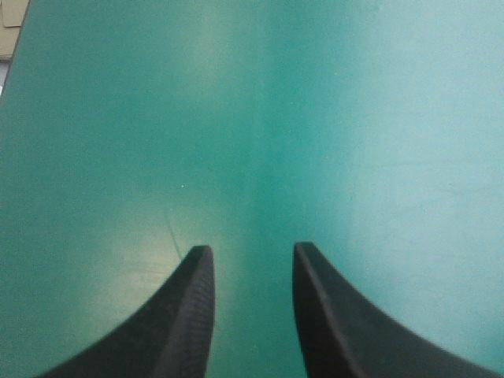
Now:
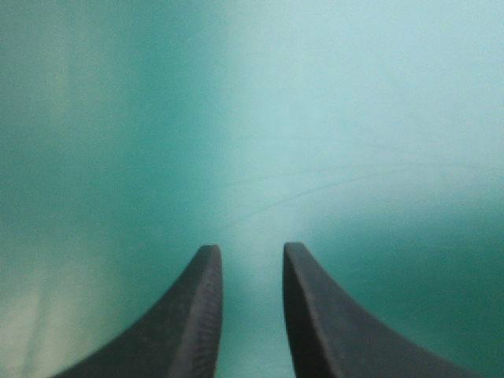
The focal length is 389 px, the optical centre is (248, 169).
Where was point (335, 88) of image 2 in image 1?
out of view
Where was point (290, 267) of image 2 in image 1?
on the gripper
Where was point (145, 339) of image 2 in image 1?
on the gripper
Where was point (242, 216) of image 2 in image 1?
[427, 200]
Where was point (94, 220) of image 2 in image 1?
[273, 184]
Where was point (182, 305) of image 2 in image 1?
on the gripper
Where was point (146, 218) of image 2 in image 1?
[323, 188]
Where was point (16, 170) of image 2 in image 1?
[209, 128]
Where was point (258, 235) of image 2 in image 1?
[445, 224]
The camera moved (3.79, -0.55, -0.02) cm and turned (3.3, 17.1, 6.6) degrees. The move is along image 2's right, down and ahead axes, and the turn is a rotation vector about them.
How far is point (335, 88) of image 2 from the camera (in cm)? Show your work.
In image 1: out of view, so can't triangulate
Depth by eye: about 26.7 cm
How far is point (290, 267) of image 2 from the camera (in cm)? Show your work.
In image 1: it moves with the camera, so can't triangulate
Depth by eye: about 10.1 cm
